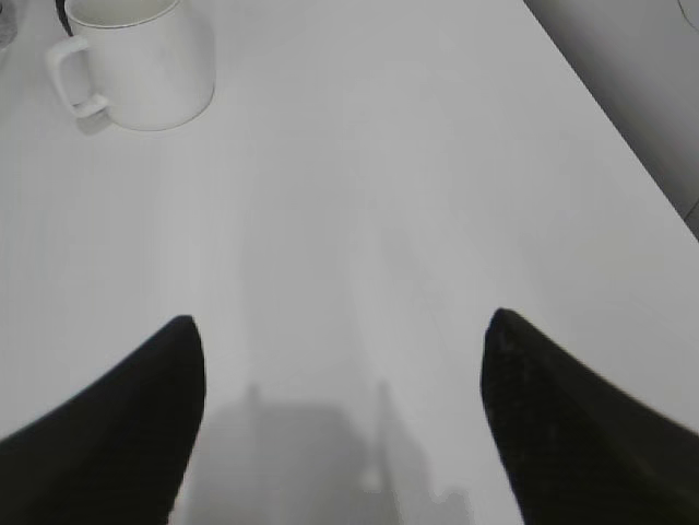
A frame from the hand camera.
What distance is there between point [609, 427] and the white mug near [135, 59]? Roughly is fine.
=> ~366 millimetres
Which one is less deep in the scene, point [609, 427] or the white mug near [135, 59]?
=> Point [609, 427]
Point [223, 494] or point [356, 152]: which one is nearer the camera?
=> Point [223, 494]
